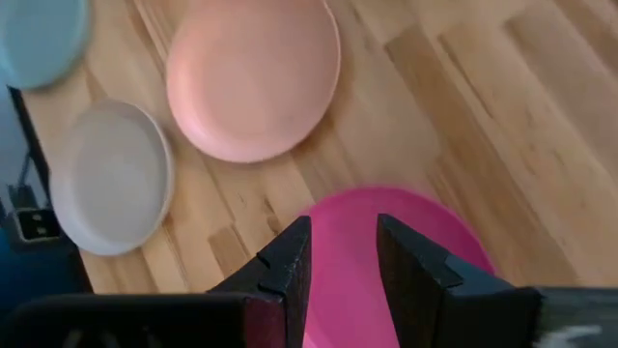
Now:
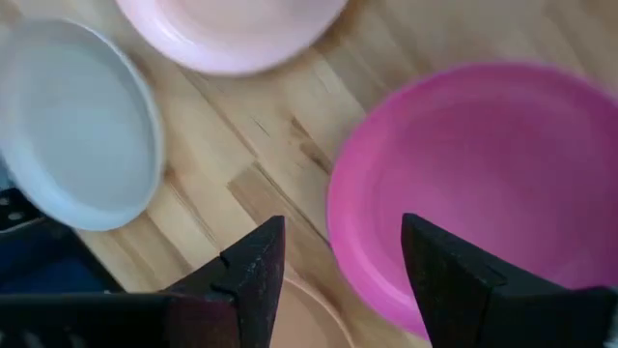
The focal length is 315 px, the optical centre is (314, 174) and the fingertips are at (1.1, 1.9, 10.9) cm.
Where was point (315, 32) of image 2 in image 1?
[291, 143]
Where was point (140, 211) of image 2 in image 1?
[136, 245]
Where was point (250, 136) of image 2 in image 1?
[233, 206]
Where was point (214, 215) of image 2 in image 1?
[192, 260]
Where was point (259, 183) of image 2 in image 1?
[231, 240]
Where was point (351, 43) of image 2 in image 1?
[314, 156]
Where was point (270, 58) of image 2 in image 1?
[258, 155]
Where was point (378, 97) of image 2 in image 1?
[325, 194]
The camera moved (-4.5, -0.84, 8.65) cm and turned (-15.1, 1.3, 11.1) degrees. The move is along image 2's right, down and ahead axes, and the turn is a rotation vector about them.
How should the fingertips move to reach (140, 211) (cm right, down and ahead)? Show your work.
In image 1: (136, 245)
Lens distortion: small, but there's too little parallax to triangulate reliably
Depth by eye ≈ 28.3 cm
Right of the camera ≈ -15.8 cm
Down from the camera ≈ 3.3 cm
Offset = (right, down, depth) - fingertips = (-15.8, 3.3, 28.3) - (1.1, 1.9, 10.9) = (-16.9, 1.4, 17.4) cm
Between the fingers? no
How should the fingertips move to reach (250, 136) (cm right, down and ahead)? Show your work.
In image 1: (233, 206)
Lens distortion: small
Corrected for the turn = (233, 206) rotated by (15.1, -1.3, -11.1) degrees = (225, 139)
Disparity in x = 225 - 250 = -25 px
Pixels from centre = 225 - 314 = -89 px
Depth = (focal length * move right - pixels from centre * move ahead) / disparity = (315 * (-4.5) - (-89) * 8.65) / (-25) = (-1417.5 - (-769.85)) / (-25) = -647.65 / (-25) = 25.9 cm
Right of the camera = (x - centre x) * depth / focal length = (250 - 314) * 25.9 / 315 = -5.3 cm
Down from the camera = (y - centre y) * depth / focal length = (136 - 174) * 25.9 / 315 = -3.1 cm
Offset = (right, down, depth) - fingertips = (-5.3, -3.1, 25.9) - (1.1, 1.9, 10.9) = (-6.4, -5.0, 15.0) cm
Between the fingers? no
